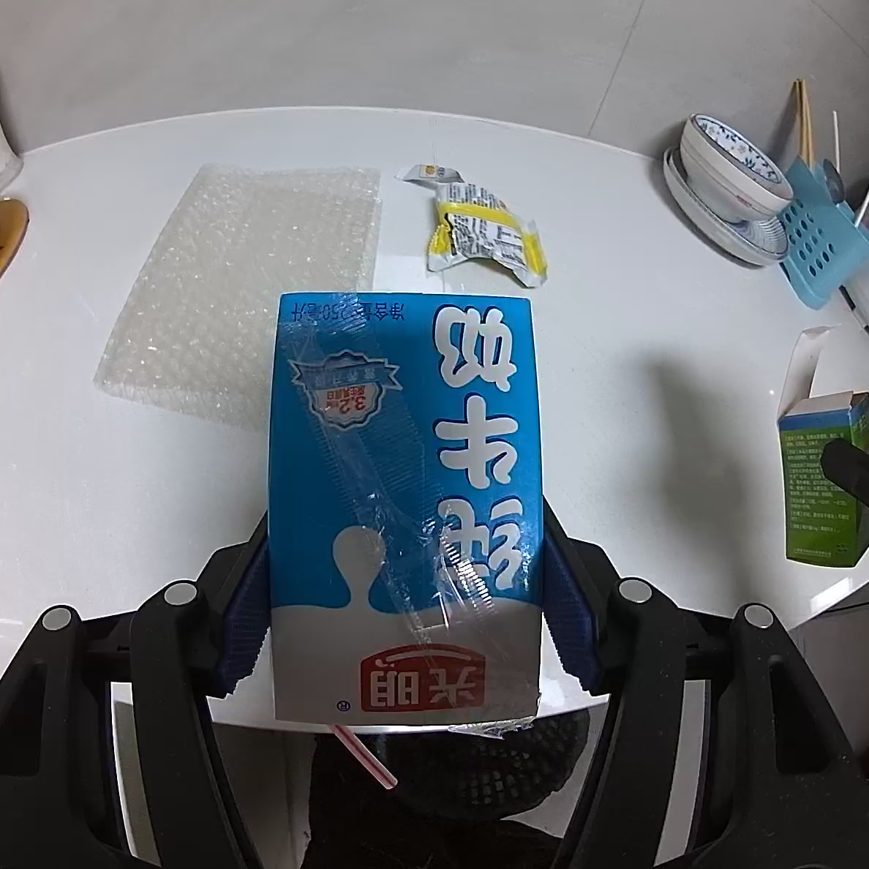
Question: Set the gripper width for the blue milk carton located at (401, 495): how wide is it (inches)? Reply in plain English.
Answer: The true width of the blue milk carton located at (401, 495) is 2.3 in.

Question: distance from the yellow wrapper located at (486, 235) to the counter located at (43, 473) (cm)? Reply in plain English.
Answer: The distance of the yellow wrapper located at (486, 235) from the counter located at (43, 473) is about 35.4 cm.

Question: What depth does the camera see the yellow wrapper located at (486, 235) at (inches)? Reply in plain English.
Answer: From the lens, the yellow wrapper located at (486, 235) is about 12.2 in away.

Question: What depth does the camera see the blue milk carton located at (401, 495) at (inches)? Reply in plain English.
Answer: The depth of the blue milk carton located at (401, 495) is 3.7 in.

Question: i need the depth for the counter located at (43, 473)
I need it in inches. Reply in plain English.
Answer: Along the camera's viewing axis, the counter located at (43, 473) is 8.8 in out.

